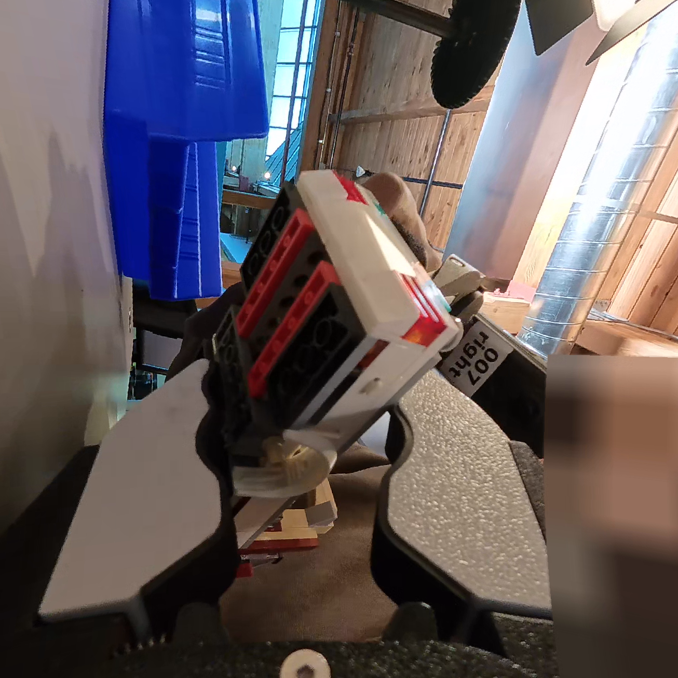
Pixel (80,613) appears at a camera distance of 5.3 cm.
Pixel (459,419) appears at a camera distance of 9.9 cm.
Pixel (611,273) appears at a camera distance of 263.1 cm.
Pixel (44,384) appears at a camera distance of 11.6 cm.
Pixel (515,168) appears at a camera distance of 237.3 cm.
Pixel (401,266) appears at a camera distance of 9.5 cm.
